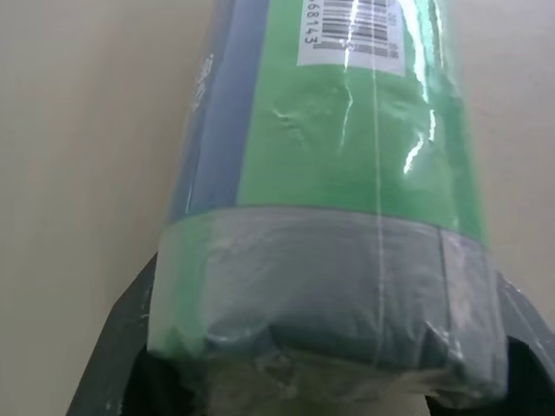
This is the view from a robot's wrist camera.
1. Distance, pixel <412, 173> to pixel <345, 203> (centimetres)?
Around 1.3cm
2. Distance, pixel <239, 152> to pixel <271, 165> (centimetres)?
Around 0.6cm
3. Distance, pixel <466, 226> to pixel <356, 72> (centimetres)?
Around 3.0cm
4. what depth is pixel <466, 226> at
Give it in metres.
Around 0.063m
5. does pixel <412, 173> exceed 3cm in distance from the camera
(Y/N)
Y
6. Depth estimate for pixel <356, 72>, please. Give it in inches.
Around 2.5in
